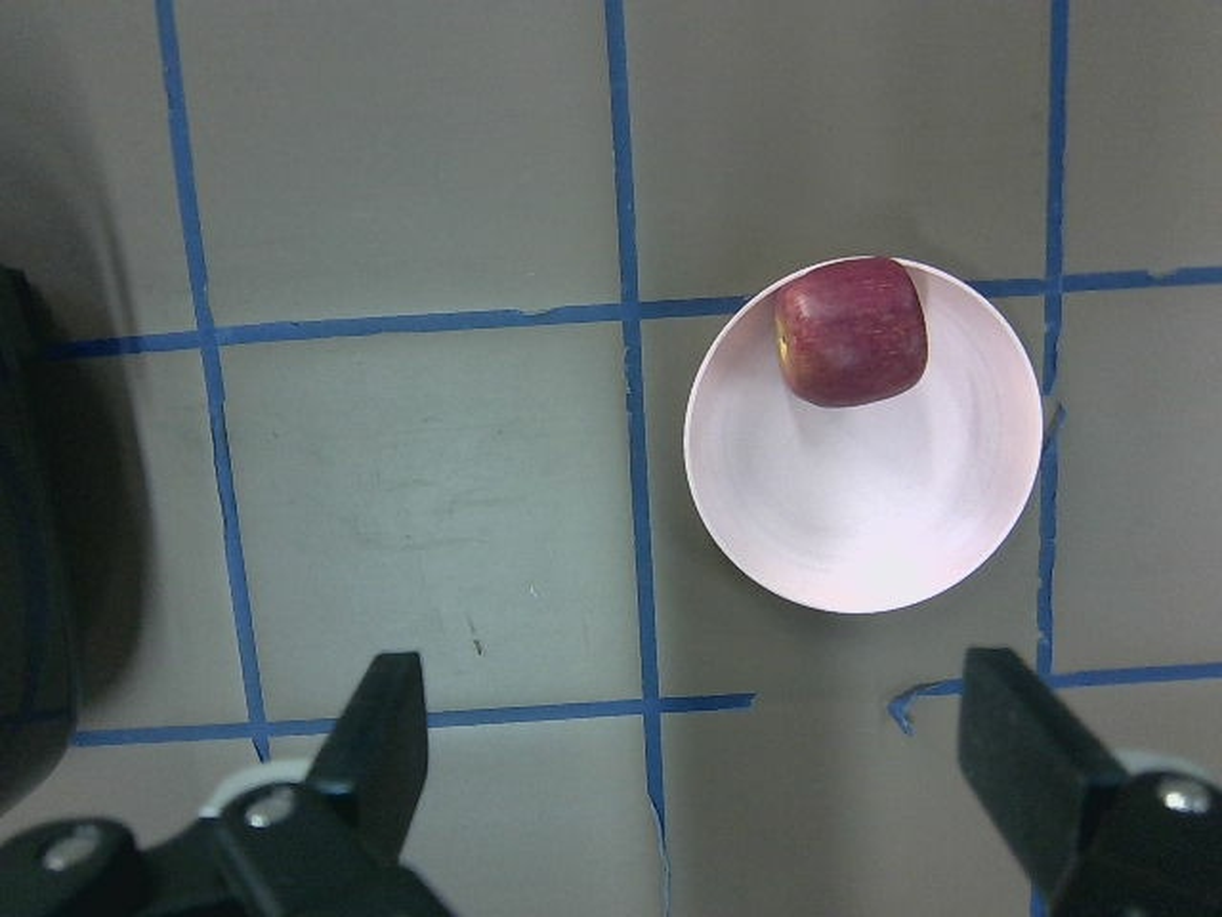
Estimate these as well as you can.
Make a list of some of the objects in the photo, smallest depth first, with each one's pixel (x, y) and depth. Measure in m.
- red apple: [852, 333], 0.430 m
- black curved object: [37, 669], 0.451 m
- pink plate: [894, 503], 0.520 m

